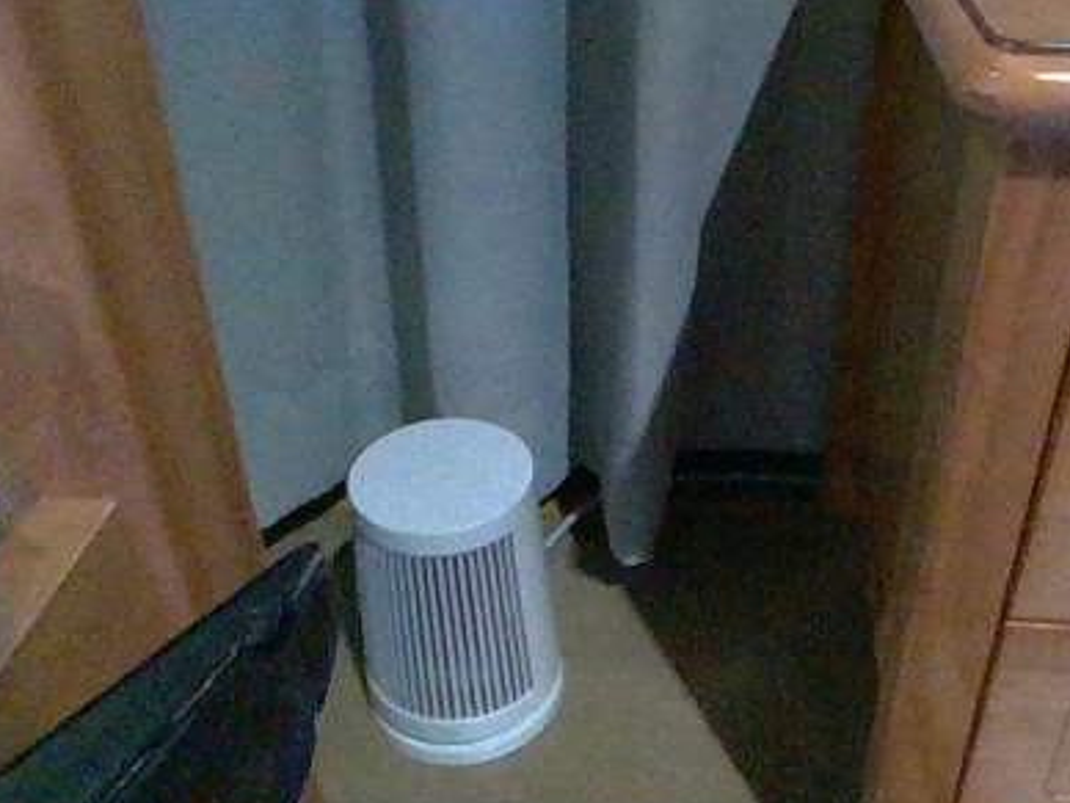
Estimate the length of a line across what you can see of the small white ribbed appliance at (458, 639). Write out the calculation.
Real size ≈ 23.0 cm
Opposite edges: (428, 420), (475, 761)
Apparent size = sqrt((475 - 428)^2 + (761 - 420)^2) = 344 px
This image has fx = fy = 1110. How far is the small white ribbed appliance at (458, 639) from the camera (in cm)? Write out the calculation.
Distance = focal length * real size / apparent size = 1110 * 23.0 / 344 = 74.2 cm
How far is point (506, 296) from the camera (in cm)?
71.3
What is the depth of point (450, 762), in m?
0.73
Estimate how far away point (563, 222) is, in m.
0.73
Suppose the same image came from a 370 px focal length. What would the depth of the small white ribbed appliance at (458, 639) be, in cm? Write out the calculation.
Distance = focal length * real size / apparent size = 370 * 23.0 / 344 = 24.7 cm
